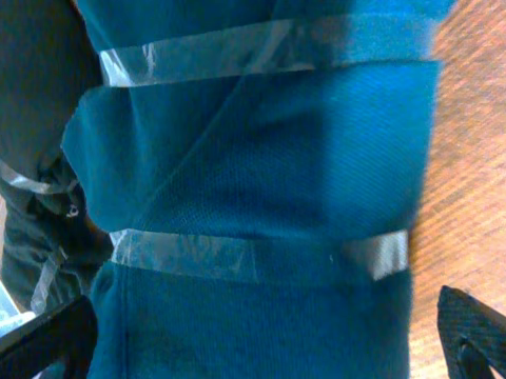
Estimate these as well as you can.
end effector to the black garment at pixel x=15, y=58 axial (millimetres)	125
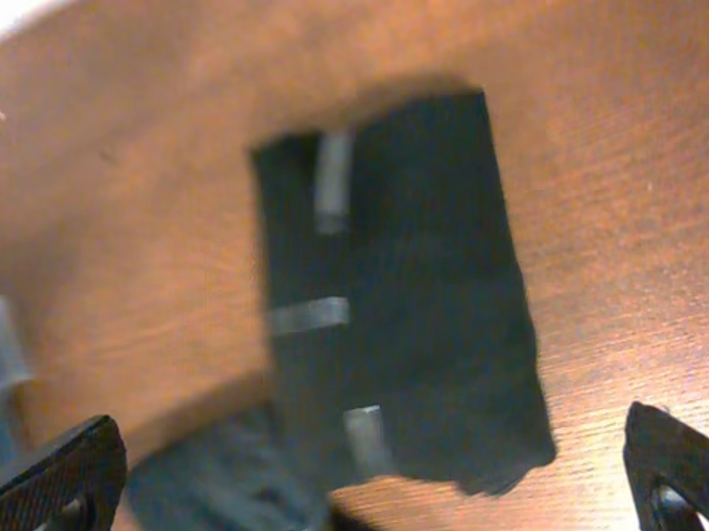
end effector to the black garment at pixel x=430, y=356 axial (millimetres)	99
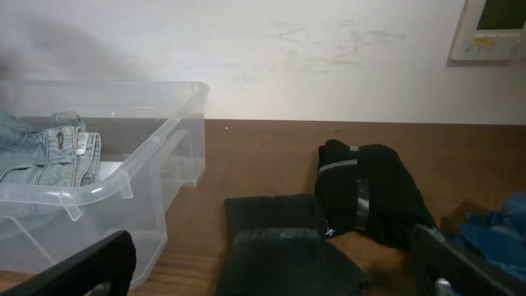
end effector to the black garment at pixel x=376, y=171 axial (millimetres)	230
